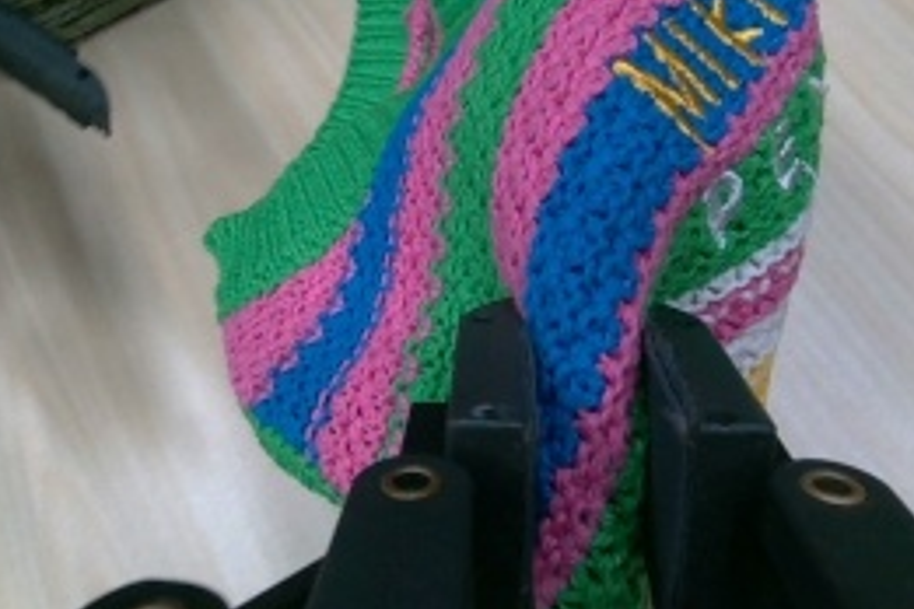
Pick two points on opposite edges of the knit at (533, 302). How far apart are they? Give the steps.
Actual span ≈ 9.7 cm
Edges: (218, 302), (786, 302)
Apparent span = 786 - 218 = 568 px
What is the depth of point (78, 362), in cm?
26.2
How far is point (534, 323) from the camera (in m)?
0.091
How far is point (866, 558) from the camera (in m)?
0.058
